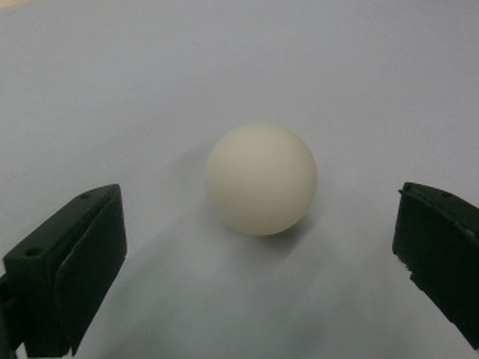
### To grasp the small cream-white smooth ball, what opening width is needed?
Around 3.7 cm, I'd say.

